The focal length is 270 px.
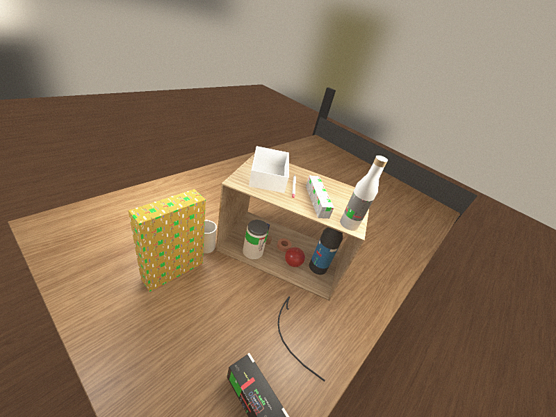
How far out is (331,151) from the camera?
201.8cm

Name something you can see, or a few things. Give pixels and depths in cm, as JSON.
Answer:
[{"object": "box", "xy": [319, 197], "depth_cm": 82.9}, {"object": "bin", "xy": [270, 165], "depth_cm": 100.6}]

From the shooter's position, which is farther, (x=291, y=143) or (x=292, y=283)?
(x=291, y=143)

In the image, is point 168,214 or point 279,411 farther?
point 168,214

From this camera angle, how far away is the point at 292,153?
72.82 inches

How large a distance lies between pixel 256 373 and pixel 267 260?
17.25 inches

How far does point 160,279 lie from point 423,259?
1143 millimetres

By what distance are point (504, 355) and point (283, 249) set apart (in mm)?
2160

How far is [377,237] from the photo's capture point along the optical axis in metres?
1.331

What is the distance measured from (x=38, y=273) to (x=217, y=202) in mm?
680

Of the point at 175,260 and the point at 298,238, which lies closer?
the point at 175,260

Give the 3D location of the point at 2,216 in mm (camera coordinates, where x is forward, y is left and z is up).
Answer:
(2087, 2142, -62)

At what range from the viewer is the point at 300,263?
103.4 cm

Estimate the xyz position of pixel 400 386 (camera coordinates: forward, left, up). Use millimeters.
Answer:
(1713, -783, -1133)

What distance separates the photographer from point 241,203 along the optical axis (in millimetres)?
1132

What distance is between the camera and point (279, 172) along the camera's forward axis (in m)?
0.984

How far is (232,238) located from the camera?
1119mm

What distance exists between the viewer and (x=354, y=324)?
93.1 cm
